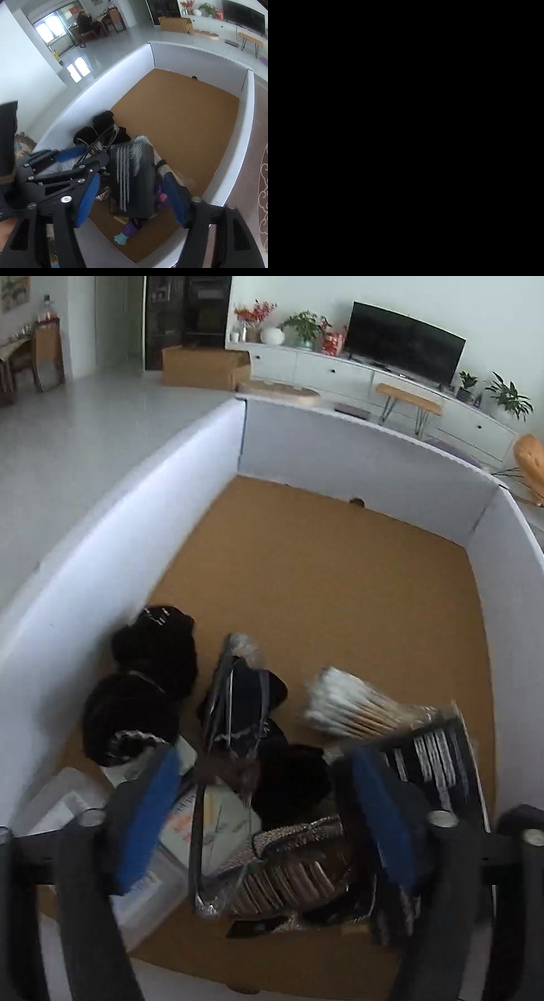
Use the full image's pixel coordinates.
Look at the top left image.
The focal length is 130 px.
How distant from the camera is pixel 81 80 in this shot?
174.9 cm

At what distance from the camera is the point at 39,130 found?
146.2 cm

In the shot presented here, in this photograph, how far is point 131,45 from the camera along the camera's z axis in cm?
200.4

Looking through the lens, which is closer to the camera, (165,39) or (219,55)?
(219,55)

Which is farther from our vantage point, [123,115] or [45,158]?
[123,115]

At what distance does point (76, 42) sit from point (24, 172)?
4.717 meters

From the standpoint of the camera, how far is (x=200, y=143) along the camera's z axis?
22.0 cm

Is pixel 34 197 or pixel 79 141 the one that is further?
pixel 79 141

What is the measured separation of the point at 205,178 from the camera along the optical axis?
182 mm

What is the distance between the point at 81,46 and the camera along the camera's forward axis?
312.9 cm

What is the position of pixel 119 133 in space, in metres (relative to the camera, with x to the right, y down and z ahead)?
(-0.030, -0.001, 0.263)

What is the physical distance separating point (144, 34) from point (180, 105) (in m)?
3.055

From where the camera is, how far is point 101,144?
0.251 m

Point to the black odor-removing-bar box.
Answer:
(134, 179)

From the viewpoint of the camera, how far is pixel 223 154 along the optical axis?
0.612 ft

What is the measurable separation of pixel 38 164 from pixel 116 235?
0.175 meters

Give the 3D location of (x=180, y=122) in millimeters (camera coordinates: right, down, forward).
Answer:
(99, -25, 258)

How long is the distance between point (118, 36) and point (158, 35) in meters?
1.210
